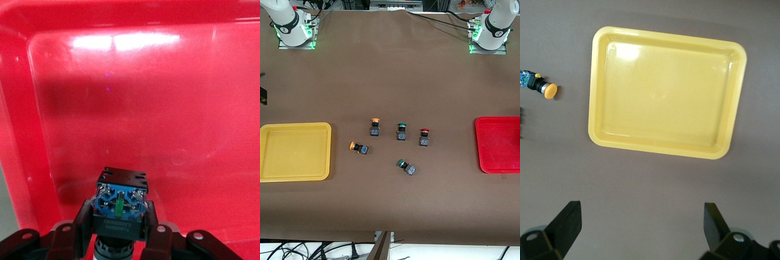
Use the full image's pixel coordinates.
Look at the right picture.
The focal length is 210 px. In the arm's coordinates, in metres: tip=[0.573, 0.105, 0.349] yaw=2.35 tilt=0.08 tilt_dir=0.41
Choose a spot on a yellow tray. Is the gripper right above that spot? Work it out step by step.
Yellow tray: pixel (665, 91)
Where the gripper would land: (656, 127)
Offset right in the picture ≈ 0.022 m
Offset up in the picture ≈ 0.086 m
Picture right, in the arm's axes = (cos(yaw), sin(yaw)) = (cos(2.35), sin(2.35)) = (-0.703, 0.711)
Picture up, in the arm's axes = (-sin(yaw), cos(yaw)) = (-0.711, -0.703)
Move = offset right * picture right + offset up * picture up = 0.022 * (-0.703, 0.711) + 0.086 * (-0.711, -0.703) = (-0.077, -0.045) m
Target = tip + move = (0.573, 0.105) + (-0.077, -0.045) = (0.496, 0.060) m
Distance to move = sqrt((-0.077)^2 + (-0.045)^2) = 0.089 m
Lined up (within 0.02 m)? 0.089 >= 0.02, so no
